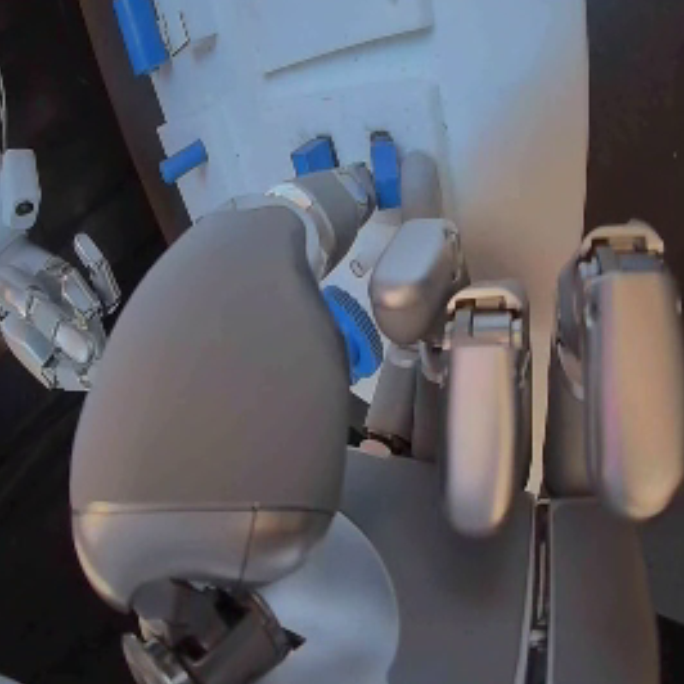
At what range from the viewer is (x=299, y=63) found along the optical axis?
5.57 inches

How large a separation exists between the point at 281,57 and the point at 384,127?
61mm

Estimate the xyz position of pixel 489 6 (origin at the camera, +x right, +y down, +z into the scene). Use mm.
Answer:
(45, -78, 78)

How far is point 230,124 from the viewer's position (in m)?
0.22

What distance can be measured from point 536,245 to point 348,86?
0.302 feet

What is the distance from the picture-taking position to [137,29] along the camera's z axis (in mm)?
198

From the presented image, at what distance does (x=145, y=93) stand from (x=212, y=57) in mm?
226

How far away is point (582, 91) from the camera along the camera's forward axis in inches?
2.97

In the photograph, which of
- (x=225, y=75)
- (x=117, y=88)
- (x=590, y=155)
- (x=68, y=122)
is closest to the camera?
(x=590, y=155)

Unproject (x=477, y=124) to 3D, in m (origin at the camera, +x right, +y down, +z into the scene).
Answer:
(0.047, -0.059, 0.105)

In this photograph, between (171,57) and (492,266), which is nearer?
(492,266)

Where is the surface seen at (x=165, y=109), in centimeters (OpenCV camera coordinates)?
(-18.2, -18.0, 29.2)

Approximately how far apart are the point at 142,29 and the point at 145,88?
0.15 metres

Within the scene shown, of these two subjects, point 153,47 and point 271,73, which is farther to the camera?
point 153,47

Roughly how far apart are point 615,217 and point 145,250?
4.234 feet

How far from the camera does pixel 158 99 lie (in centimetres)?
30.8

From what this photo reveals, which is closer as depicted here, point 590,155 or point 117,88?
point 590,155

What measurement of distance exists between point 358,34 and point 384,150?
0.04m

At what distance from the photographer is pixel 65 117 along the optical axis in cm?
75.3

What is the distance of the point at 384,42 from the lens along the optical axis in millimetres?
108

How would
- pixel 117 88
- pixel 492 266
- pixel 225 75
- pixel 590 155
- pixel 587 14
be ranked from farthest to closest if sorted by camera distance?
pixel 117 88
pixel 225 75
pixel 492 266
pixel 590 155
pixel 587 14

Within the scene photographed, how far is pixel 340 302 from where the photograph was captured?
0.22 meters

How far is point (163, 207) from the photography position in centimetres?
52.2
